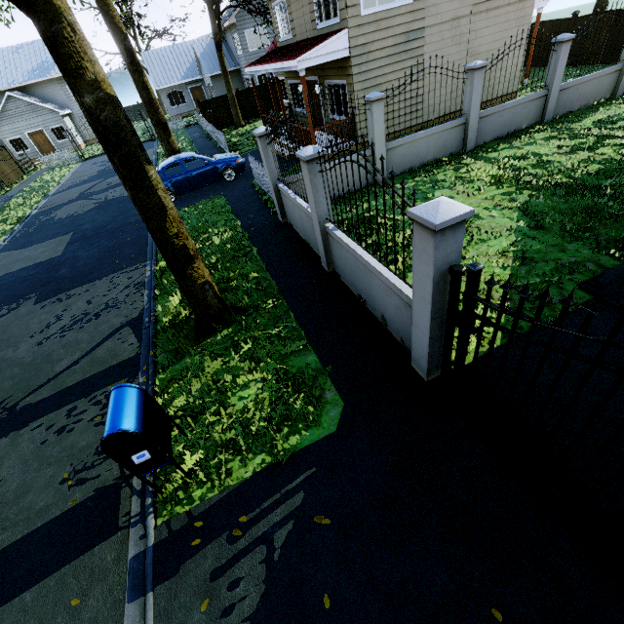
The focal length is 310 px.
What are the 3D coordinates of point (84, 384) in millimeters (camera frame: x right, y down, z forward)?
(-4364, 1392, 5980)

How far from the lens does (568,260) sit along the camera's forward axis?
5.52 metres

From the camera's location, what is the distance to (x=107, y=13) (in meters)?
14.4

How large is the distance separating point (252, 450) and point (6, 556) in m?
3.24

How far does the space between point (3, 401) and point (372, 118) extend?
10.9 metres

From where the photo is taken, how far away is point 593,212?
20.5 feet

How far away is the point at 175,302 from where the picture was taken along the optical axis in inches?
290

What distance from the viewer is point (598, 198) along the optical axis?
6.77 metres

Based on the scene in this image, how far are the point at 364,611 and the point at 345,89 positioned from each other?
47.6 feet

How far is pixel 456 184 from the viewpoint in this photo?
28.3 ft

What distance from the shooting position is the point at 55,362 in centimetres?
669

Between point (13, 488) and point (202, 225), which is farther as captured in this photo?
point (202, 225)

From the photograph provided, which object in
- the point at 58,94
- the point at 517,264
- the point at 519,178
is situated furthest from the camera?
the point at 58,94

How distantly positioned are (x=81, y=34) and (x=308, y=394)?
5393 mm

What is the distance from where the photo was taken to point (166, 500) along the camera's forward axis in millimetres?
3980

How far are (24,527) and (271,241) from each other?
713 centimetres

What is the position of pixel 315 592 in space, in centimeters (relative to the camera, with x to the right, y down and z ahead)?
(3, 269, 299)

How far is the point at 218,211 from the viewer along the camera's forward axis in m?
11.0

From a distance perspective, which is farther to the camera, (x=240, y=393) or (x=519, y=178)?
(x=519, y=178)

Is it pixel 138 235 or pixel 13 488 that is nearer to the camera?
pixel 13 488

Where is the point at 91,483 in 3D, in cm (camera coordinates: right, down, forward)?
(-313, 242, 442)

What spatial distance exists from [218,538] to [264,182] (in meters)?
10.3

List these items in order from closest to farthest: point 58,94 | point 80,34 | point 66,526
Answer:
point 80,34, point 66,526, point 58,94
